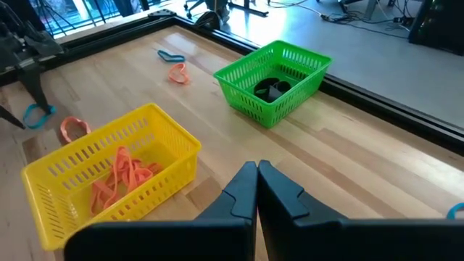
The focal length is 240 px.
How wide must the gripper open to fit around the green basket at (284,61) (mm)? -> 161 millimetres.
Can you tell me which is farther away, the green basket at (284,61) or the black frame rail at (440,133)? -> The green basket.
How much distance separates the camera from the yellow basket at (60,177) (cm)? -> 26.0 centimetres.
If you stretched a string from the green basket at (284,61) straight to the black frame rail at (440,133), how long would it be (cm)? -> 24.5 centimetres.
